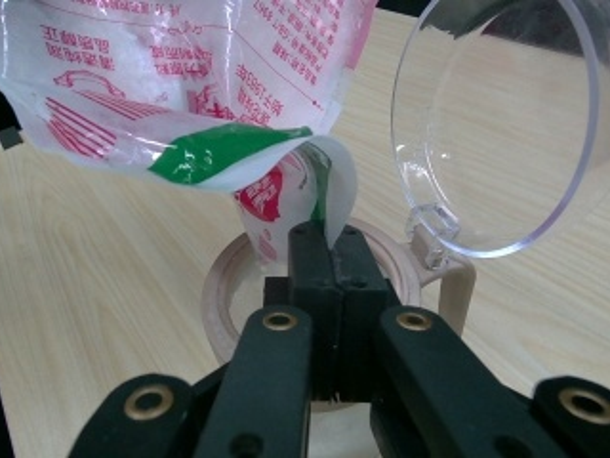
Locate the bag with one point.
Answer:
(170, 79)

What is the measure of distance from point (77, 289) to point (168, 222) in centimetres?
8.1

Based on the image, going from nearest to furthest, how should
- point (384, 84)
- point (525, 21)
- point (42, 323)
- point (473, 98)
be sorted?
1. point (525, 21)
2. point (473, 98)
3. point (42, 323)
4. point (384, 84)

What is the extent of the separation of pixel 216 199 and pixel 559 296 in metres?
0.248

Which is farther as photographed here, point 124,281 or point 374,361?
point 124,281

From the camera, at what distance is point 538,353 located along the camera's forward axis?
0.224 m

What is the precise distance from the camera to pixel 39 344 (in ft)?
0.822

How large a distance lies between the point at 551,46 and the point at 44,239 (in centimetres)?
34.8

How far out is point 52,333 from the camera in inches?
10.08

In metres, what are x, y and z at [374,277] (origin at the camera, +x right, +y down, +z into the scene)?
(0.014, 0.010, 0.087)

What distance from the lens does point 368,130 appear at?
39.1 centimetres

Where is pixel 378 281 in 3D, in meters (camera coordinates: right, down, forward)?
(0.015, 0.011, 0.085)

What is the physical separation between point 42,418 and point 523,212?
9.92 inches

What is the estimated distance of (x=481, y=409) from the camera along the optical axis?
5.4 cm

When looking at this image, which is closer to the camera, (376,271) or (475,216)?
(376,271)

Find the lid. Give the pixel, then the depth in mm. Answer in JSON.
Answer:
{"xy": [513, 124], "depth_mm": 145}

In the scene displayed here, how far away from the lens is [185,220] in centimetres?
32.2

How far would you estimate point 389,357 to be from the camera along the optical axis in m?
0.069

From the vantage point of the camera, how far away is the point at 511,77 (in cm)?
14.0
